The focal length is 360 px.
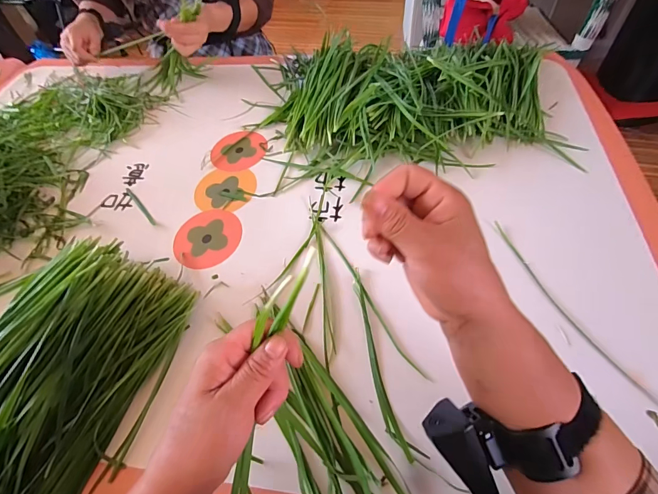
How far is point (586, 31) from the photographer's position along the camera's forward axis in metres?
1.175

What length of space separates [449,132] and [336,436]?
446 millimetres

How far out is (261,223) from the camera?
1.654 feet

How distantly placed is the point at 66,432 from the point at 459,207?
0.412 metres

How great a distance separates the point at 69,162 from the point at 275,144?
0.352 meters

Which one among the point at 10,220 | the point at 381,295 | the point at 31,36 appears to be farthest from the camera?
the point at 31,36

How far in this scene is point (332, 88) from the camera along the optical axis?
0.581 m

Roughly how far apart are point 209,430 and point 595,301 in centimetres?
45.0

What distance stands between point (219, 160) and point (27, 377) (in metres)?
0.378

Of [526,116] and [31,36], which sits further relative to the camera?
[31,36]

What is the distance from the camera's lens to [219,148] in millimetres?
600

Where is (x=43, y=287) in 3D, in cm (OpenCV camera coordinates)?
(-30.1, 4.2, 37.2)

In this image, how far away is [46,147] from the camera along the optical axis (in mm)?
609

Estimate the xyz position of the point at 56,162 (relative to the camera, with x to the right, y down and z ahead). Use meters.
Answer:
(-0.460, -0.143, 0.595)

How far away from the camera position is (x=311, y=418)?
356 millimetres

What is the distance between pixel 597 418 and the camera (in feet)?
0.784

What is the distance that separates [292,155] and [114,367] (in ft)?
1.237

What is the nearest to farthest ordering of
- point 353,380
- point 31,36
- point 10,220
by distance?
1. point 353,380
2. point 10,220
3. point 31,36

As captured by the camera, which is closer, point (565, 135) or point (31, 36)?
point (565, 135)

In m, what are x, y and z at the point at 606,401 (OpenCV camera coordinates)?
(0.273, 0.152, 0.363)

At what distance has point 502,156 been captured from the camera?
1.743 feet

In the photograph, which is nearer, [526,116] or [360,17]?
[526,116]

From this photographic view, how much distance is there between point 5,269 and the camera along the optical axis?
1.595ft
